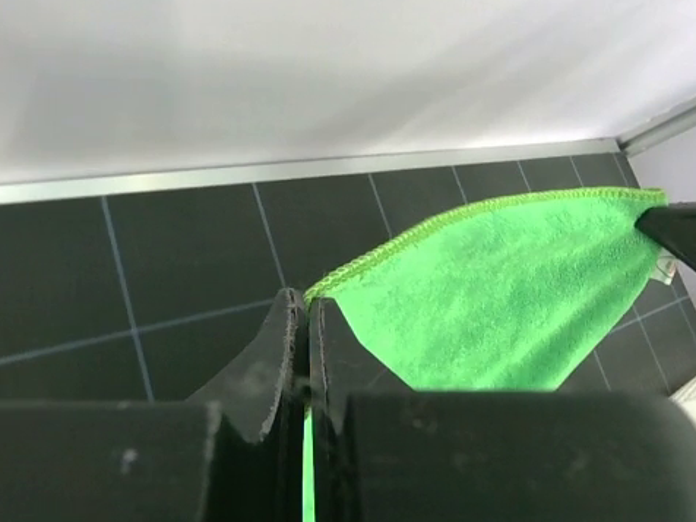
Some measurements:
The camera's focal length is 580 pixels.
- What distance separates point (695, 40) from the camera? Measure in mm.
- ~501 millimetres
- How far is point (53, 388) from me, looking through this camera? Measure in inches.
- ~11.3 inches
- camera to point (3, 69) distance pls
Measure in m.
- ~0.221 metres
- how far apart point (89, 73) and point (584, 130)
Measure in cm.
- ~58.0 centimetres
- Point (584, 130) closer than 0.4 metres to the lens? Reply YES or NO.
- NO
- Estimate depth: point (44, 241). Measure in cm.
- ~30.6 centimetres
